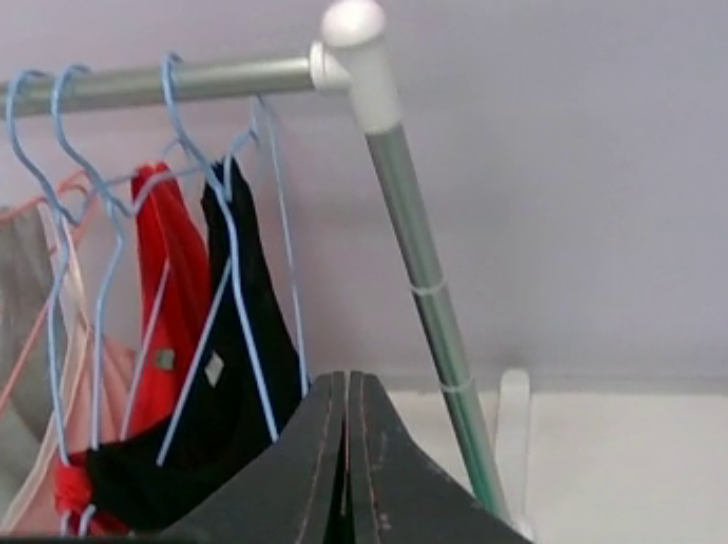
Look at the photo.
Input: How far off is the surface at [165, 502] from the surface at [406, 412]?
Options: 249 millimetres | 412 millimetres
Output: 412 millimetres
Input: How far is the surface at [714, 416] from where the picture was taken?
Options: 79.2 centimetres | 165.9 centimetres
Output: 79.2 centimetres
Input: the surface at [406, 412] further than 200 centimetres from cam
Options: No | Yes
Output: No
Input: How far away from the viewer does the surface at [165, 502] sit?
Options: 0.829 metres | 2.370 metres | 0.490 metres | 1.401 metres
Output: 0.490 metres
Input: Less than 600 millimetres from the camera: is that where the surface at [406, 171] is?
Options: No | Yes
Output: Yes
